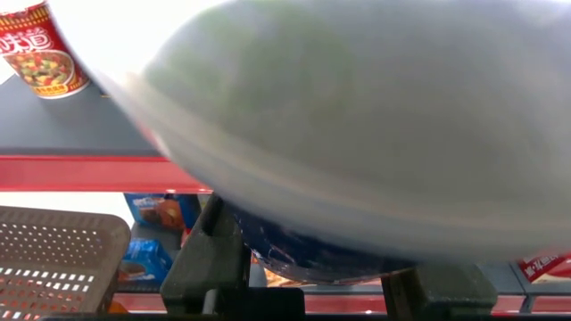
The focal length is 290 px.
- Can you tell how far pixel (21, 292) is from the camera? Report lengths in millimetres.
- about 323 mm
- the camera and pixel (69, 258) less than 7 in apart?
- no
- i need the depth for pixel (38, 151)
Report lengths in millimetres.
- about 295 mm
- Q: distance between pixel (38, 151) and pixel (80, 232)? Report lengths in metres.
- about 0.091 m
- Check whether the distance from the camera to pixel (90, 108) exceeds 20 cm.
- yes
